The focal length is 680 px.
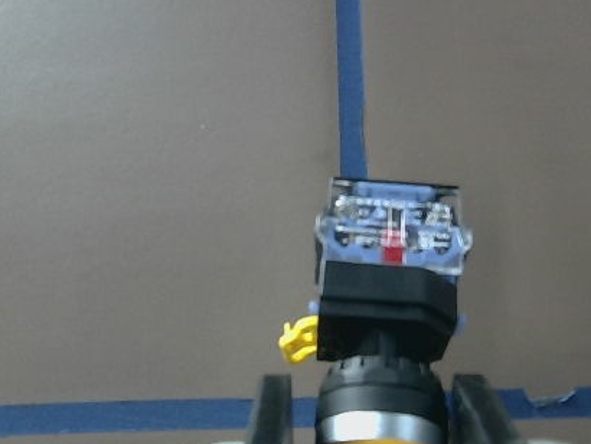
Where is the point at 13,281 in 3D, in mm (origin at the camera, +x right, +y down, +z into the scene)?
(-99, 21, 241)

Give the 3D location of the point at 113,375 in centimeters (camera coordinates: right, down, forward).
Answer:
(-6.1, 5.2, 22.7)

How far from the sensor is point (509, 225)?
0.777ft

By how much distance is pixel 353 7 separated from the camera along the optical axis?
0.273 m

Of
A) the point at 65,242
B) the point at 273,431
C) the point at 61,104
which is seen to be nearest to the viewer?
the point at 273,431

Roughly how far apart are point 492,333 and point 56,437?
0.486 ft

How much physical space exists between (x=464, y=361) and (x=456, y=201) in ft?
0.252

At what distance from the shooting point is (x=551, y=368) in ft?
0.716

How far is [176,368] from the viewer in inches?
8.91

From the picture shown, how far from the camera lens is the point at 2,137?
10.32 inches

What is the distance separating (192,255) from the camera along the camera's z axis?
0.240 meters

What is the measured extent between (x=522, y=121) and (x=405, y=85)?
46mm

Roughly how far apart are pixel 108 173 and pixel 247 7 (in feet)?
0.286

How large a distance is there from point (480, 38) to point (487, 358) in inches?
4.95

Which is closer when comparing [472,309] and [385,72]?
[472,309]

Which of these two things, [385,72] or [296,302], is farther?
[385,72]

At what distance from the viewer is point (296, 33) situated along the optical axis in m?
0.271

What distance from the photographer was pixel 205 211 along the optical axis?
0.807ft

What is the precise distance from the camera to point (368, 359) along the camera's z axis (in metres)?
0.142

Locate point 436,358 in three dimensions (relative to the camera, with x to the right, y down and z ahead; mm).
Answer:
(32, 31, 153)

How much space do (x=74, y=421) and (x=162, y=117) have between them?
0.114 meters

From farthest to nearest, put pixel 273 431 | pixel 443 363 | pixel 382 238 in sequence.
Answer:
pixel 443 363, pixel 382 238, pixel 273 431
